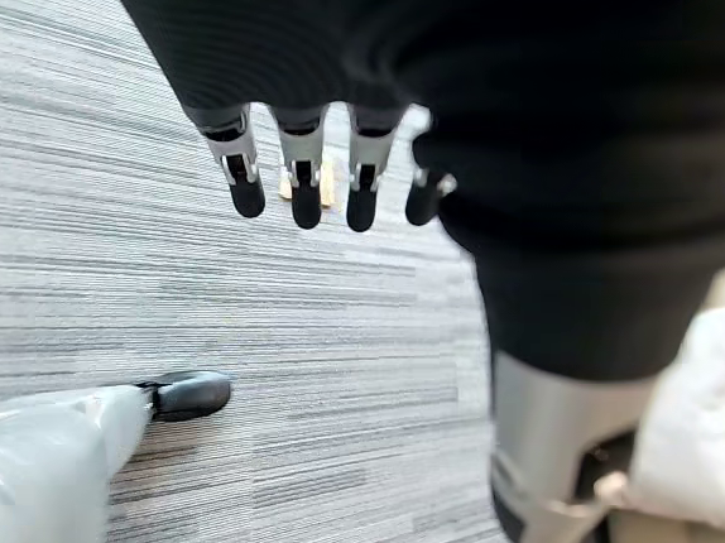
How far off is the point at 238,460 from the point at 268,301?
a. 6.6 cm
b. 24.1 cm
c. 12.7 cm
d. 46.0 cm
b

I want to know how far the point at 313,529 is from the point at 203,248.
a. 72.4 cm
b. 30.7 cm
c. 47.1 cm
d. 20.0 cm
c

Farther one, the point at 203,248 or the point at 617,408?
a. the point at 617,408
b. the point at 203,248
b

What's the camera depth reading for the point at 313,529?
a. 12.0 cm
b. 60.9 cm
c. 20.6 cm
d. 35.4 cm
b

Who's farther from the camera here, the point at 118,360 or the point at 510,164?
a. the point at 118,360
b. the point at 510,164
a

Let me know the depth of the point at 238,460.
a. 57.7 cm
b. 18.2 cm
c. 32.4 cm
a

